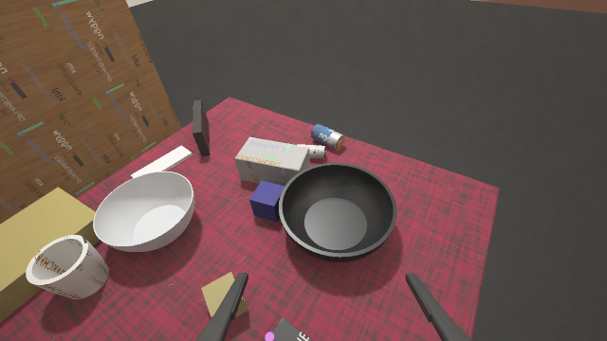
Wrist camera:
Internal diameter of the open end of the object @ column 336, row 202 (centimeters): 12.4 cm
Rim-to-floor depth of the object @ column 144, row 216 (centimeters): 4.3 cm
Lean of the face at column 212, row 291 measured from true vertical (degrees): 90°
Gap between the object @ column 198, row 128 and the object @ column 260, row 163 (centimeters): 7.3 cm
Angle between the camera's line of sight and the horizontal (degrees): 45°
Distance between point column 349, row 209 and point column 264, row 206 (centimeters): 10.8 cm
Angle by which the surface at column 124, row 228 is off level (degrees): 52°
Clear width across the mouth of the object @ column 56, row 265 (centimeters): 4.3 cm
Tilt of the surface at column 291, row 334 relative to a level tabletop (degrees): 0°
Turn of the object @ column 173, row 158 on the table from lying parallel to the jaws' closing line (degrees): 51°
